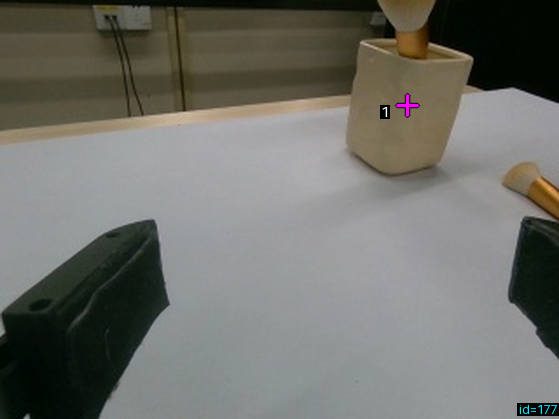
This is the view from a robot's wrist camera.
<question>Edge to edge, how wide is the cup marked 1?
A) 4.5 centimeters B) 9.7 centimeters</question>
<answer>B</answer>
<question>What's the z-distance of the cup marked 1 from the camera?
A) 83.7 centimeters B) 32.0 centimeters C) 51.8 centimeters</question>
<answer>B</answer>
